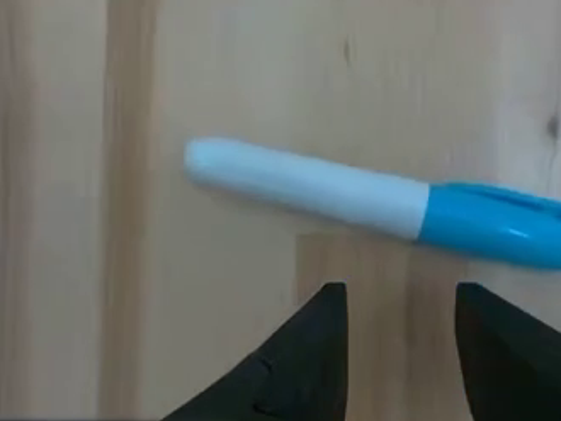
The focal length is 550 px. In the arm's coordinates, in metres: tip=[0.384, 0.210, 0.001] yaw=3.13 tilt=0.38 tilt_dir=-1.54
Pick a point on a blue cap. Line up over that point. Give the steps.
Blue cap: at (510, 228)
Going straight down, the gripper lands at: (398, 293)
Error right in the image: about 0.022 m
Error up in the image: about 0.015 m
Image right, in the arm's axes = (cos(yaw), sin(yaw)) = (cos(3.13), sin(3.13)) = (-1.000, 0.012)
Image up, in the arm's axes = (-sin(yaw), cos(yaw)) = (-0.012, -1.000)
Move = error right * image right + error up * image up = 0.022 * (-1.000, 0.012) + 0.015 * (-0.012, -1.000) = (-0.022, -0.015) m
Target = tip + move = (0.384, 0.210) + (-0.022, -0.015) = (0.362, 0.195) m
Distance to move = sqrt((-0.022)^2 + (-0.015)^2) = 0.027 m
Already lined up (within 0.02 m)? 0.027 >= 0.02, so no
